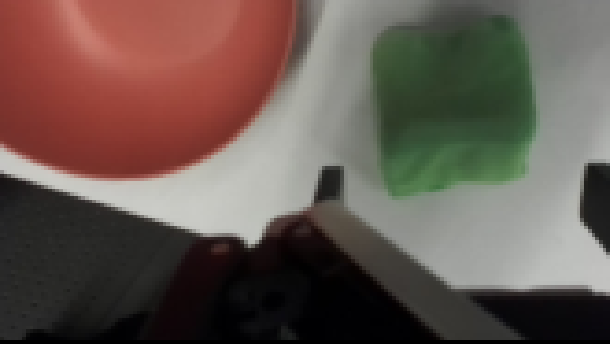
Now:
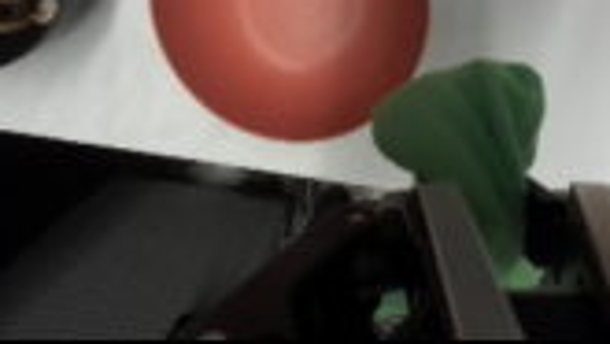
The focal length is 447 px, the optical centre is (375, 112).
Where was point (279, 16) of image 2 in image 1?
out of view
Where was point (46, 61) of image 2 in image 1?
out of view
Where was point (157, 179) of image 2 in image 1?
hidden
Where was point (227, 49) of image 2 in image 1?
[24, 24]
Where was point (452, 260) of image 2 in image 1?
on the gripper
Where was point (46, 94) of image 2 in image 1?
out of view
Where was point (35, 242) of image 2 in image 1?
out of view
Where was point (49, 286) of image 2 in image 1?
out of view
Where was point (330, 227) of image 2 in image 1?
on the gripper
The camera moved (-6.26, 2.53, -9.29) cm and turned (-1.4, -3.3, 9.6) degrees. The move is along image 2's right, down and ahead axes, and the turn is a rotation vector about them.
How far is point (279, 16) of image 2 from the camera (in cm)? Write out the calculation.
Match in image 1: out of view, so can't triangulate
Depth ≈ 33.9 cm
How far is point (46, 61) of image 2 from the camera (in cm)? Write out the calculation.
Match in image 1: out of view, so can't triangulate
Depth ≈ 35.4 cm
